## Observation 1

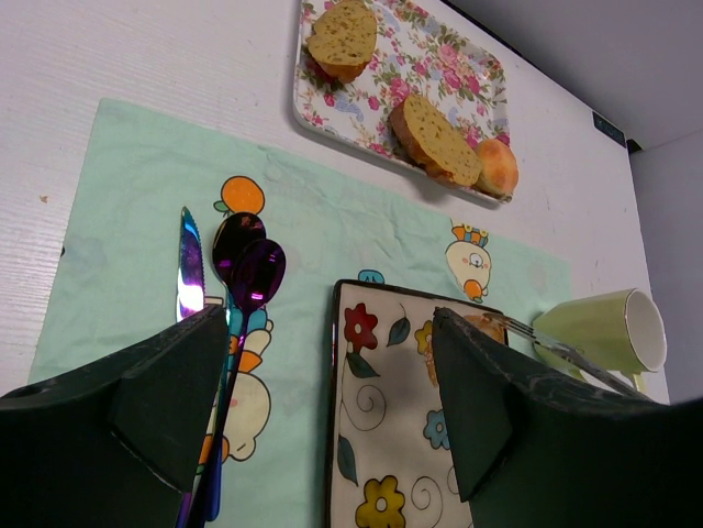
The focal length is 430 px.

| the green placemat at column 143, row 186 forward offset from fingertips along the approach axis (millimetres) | 152 |
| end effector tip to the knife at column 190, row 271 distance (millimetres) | 187 |
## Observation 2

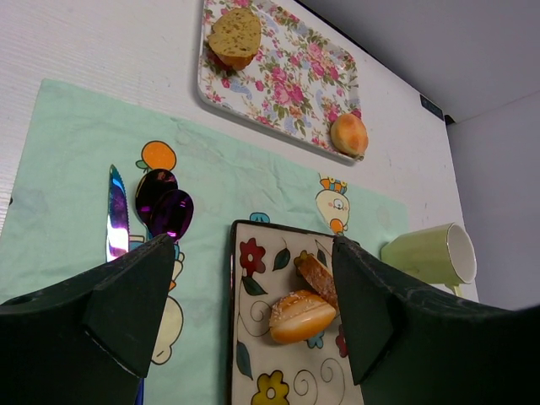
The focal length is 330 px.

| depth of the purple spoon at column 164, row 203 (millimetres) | 303 |
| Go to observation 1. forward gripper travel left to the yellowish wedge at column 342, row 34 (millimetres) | 337 |
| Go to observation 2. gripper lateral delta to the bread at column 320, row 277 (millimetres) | right by 64 |
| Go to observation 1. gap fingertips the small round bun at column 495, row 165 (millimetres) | 395 |
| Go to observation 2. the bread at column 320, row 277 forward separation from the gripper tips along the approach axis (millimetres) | 81 |
